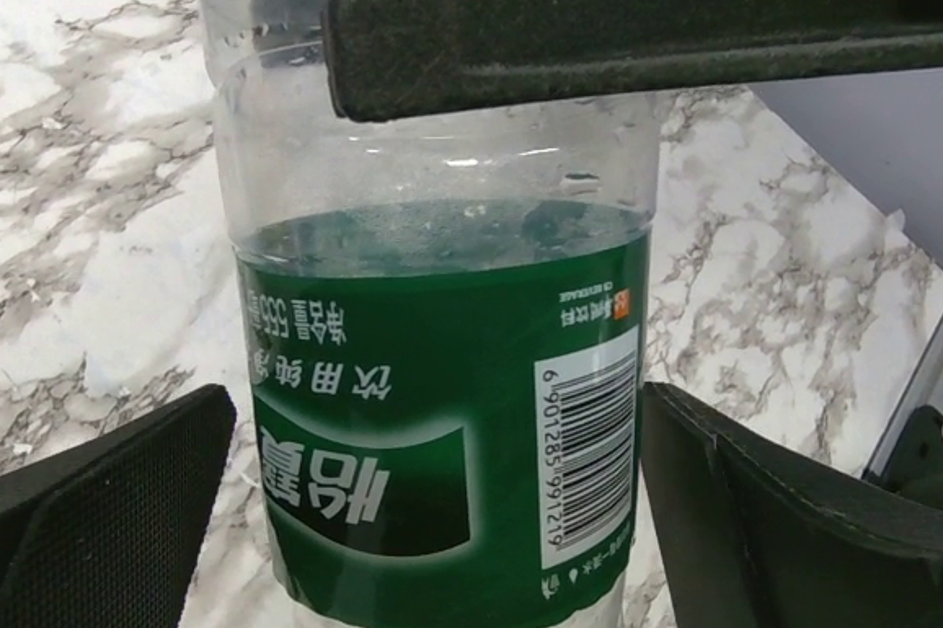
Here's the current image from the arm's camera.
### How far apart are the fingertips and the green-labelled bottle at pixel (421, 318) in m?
0.062 m

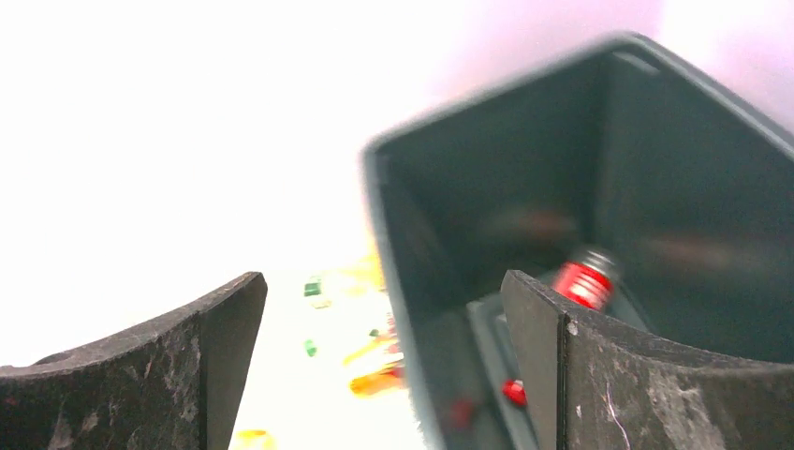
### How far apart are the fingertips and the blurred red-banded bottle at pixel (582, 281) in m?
0.445 m

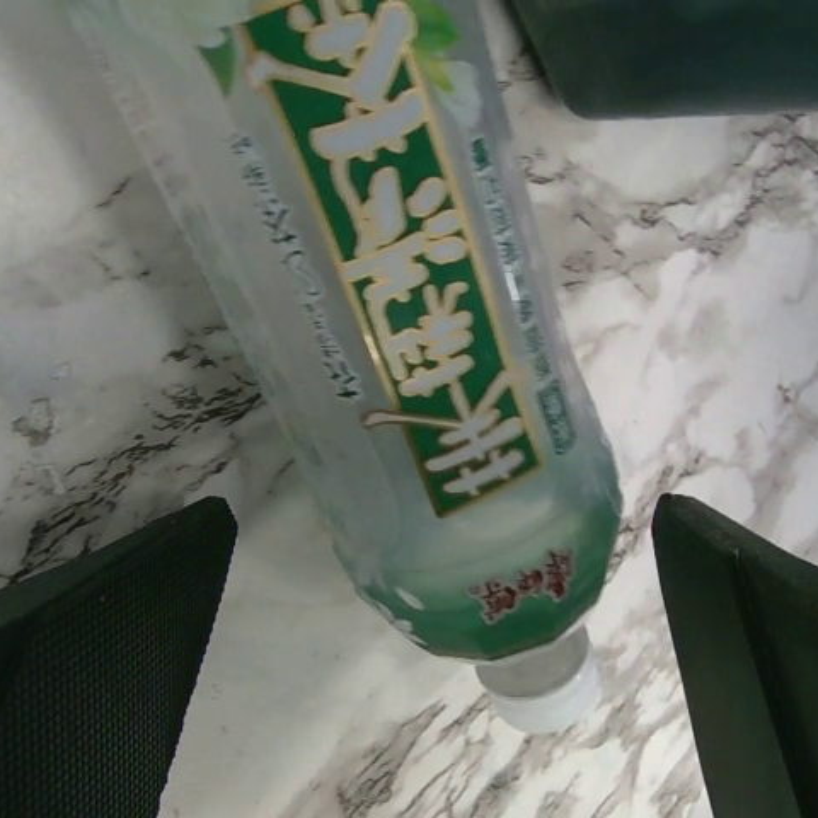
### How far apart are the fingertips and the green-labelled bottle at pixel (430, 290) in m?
0.050 m

